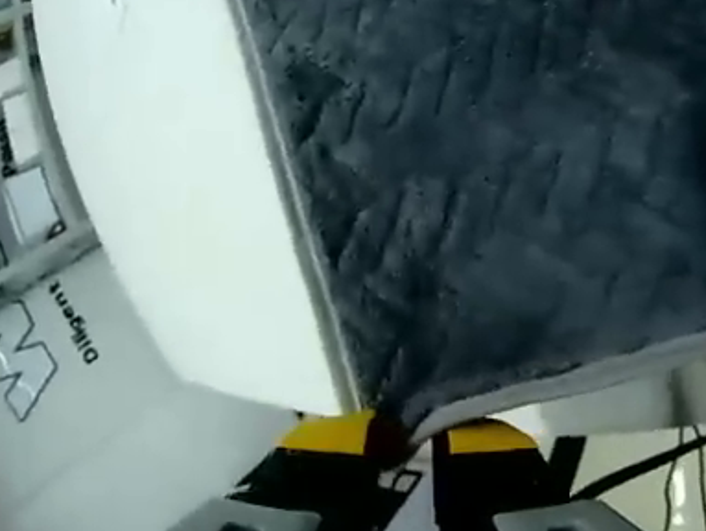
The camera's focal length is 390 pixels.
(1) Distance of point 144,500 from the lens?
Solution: 177.5 centimeters
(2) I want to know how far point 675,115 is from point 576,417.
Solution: 16.5 centimeters
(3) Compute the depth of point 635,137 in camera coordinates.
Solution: 10.0 centimeters
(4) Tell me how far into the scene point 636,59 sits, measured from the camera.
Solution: 9.2 centimeters
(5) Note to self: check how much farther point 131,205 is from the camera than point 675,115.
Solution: 37.8 centimeters
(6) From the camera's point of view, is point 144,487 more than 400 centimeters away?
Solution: No
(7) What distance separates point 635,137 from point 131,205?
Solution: 54.0 centimeters
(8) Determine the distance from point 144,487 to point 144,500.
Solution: 8.4 centimeters
